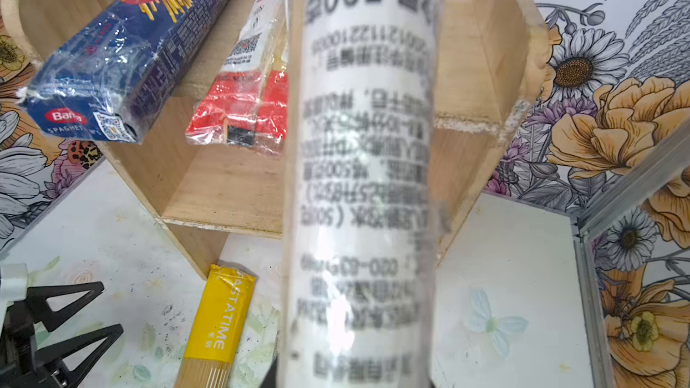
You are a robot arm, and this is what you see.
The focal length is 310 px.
**Question:** Estimate depth: the yellow pack at 216,330. Measure in cm. No need to be exact.
**Answer:** 51 cm

**Question:** Judging by the image, how wide do you think the yellow pack at 216,330 is, in cm? No need to be exact.
**Answer:** 8 cm

**Question:** What is the distance between the camera and the Barilla box at 98,93, in cm? No need to be exact.
**Answer:** 18 cm

